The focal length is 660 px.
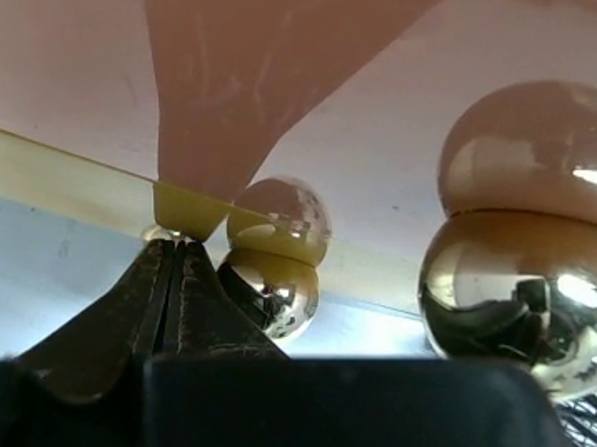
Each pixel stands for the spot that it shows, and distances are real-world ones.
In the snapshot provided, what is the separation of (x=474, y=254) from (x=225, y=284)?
0.066 m

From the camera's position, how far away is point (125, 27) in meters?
0.064

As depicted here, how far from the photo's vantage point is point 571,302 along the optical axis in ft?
0.243

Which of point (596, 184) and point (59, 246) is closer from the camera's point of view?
point (596, 184)

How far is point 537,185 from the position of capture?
0.076m

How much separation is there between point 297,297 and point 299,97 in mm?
71

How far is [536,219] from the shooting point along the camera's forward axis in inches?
3.09

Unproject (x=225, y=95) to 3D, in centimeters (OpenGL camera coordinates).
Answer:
(-0.8, 1.4, -7.3)

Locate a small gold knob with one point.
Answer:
(164, 231)

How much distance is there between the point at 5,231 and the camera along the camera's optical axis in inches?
9.60

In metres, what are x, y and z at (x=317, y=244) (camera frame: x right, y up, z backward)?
(0.003, -0.004, -0.119)

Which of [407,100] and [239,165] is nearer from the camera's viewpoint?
[407,100]

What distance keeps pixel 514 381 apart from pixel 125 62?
0.052 m

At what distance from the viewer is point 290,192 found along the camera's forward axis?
9.7cm

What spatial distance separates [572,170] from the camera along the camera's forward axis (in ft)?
0.238

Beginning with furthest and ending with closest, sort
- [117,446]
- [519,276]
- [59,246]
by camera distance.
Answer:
[59,246] → [519,276] → [117,446]

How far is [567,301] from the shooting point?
0.243ft
